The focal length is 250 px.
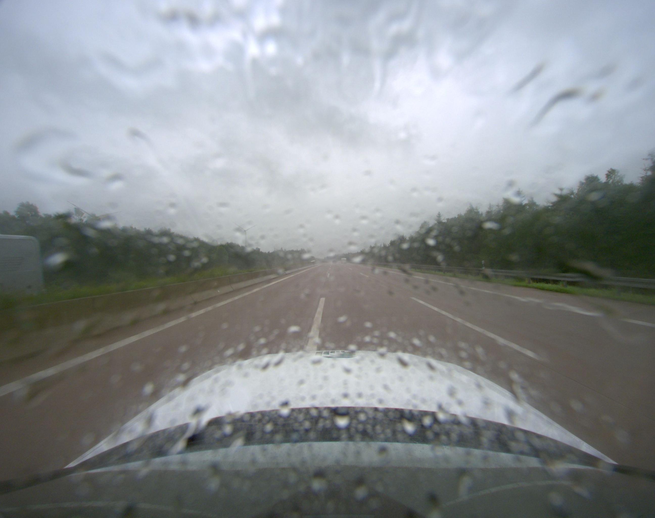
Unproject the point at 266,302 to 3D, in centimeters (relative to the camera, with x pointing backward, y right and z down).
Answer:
(-921, -245, 165)

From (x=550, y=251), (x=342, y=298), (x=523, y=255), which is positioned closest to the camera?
(x=342, y=298)

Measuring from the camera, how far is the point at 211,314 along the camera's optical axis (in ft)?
23.6

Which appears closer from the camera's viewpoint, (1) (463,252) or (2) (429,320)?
(2) (429,320)

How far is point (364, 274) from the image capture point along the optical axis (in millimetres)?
24643

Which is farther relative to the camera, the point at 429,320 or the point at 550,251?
the point at 550,251

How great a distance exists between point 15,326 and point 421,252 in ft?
219

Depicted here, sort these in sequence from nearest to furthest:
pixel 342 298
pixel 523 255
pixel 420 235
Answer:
pixel 342 298, pixel 523 255, pixel 420 235

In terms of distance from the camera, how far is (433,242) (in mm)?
57739

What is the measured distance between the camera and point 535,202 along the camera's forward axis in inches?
1518

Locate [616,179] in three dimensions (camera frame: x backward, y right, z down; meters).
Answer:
(-35.40, 41.11, -11.16)

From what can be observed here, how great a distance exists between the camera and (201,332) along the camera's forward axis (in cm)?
529

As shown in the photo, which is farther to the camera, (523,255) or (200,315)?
(523,255)

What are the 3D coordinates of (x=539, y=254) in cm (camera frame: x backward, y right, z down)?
(-2906, 2454, -40)

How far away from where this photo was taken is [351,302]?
8.57 meters

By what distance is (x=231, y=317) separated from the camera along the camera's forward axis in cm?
664

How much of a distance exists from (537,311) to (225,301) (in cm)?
1001

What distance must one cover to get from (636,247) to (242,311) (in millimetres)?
30998

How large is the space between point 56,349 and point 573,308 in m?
12.2

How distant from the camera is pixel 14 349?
12.7 feet

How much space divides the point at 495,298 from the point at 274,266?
1822 cm

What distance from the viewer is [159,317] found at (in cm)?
680

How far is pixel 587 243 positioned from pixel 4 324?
36.8 meters
